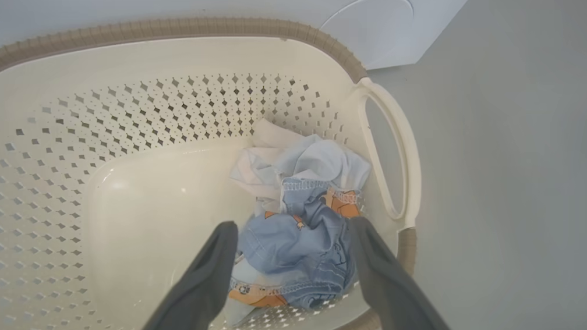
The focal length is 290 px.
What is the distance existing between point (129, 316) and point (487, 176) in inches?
16.90

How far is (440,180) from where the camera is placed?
1.127 feet

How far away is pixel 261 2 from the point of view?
218 mm

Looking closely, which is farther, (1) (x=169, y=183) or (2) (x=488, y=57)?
(2) (x=488, y=57)

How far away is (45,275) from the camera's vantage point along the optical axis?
0.216m

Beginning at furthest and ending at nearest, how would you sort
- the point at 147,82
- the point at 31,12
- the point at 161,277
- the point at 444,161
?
1. the point at 444,161
2. the point at 161,277
3. the point at 147,82
4. the point at 31,12

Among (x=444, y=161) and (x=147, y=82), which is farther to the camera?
(x=444, y=161)

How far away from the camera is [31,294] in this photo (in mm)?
199

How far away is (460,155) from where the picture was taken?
35.7cm

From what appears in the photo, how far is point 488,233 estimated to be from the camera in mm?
329

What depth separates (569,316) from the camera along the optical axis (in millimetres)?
311

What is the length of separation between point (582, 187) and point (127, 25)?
0.550m

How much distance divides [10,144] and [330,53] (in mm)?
243

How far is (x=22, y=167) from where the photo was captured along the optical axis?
8.49 inches

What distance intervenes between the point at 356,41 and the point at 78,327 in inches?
13.90

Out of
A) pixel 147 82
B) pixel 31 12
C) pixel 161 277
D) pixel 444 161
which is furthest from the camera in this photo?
pixel 444 161

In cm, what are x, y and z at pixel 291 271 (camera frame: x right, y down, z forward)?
(-0.1, 8.0, 21.3)

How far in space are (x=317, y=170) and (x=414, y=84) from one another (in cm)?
25.1

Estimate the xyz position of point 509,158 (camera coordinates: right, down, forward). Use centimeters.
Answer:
(28.6, -0.9, 36.4)

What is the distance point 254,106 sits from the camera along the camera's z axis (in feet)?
0.930

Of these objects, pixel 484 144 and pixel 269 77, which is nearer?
pixel 269 77

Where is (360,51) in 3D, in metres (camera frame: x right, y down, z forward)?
(0.074, -0.125, 0.317)

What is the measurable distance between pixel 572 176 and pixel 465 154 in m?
0.165
